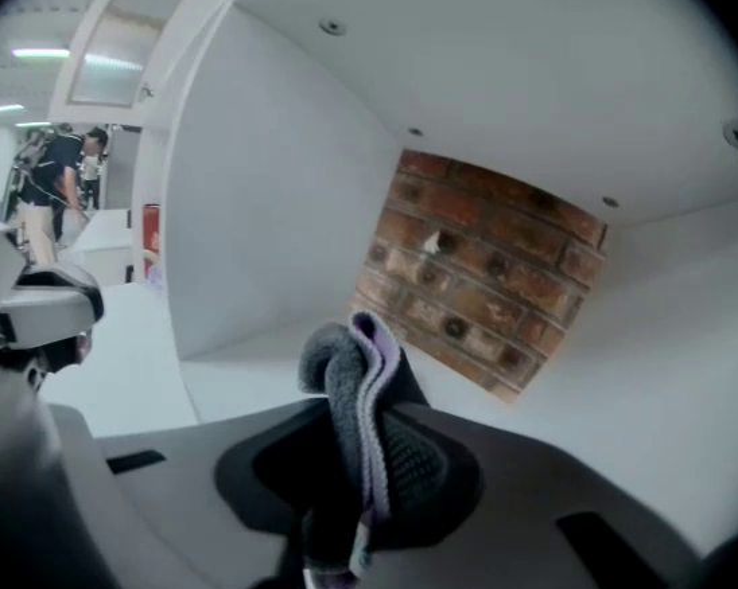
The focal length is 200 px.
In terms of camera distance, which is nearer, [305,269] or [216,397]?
[216,397]

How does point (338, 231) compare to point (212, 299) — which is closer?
point (212, 299)

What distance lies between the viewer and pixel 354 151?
0.165 meters

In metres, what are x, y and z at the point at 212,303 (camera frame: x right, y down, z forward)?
(-0.113, 0.006, 0.124)

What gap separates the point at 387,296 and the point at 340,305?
11.4cm

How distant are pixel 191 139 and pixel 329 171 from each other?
10.9cm

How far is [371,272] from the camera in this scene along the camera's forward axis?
0.374m

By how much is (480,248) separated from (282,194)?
0.271 m

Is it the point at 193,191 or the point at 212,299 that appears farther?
the point at 212,299

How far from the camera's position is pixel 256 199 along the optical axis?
11.9cm

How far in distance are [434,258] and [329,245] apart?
18.2 centimetres

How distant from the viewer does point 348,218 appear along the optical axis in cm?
20.9

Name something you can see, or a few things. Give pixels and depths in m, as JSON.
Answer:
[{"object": "cloth", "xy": [362, 389], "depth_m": 0.088}]

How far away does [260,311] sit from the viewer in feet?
0.550

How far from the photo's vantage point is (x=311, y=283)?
0.211 m

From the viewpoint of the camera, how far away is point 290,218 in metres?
0.150

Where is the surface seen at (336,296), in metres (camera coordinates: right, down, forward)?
(-0.043, 0.003, 0.263)

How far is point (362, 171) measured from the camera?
0.189 meters
